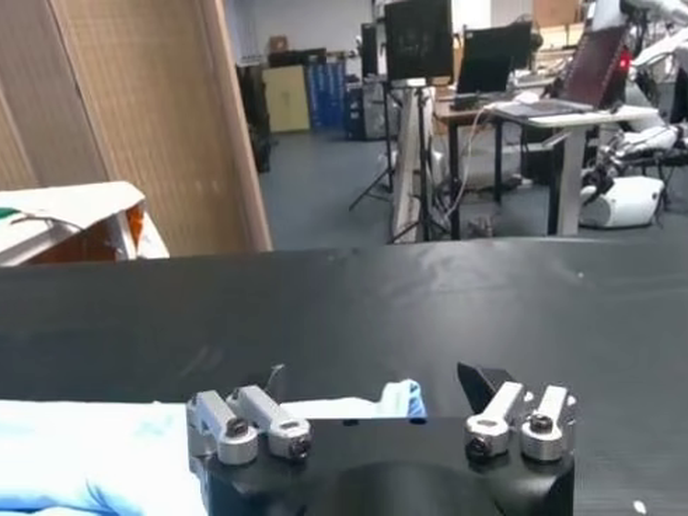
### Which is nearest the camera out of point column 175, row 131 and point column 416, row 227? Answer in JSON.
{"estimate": "point column 175, row 131"}

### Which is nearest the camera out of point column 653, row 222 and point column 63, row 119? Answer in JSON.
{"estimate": "point column 63, row 119"}

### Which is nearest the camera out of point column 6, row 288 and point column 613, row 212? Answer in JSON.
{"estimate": "point column 6, row 288"}

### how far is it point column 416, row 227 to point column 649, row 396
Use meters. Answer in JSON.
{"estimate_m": 2.20}

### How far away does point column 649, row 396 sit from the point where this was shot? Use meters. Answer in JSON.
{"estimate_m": 0.31}

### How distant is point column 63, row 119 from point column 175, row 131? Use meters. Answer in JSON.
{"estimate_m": 0.42}

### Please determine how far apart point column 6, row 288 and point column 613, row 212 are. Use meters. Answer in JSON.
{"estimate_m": 2.68}

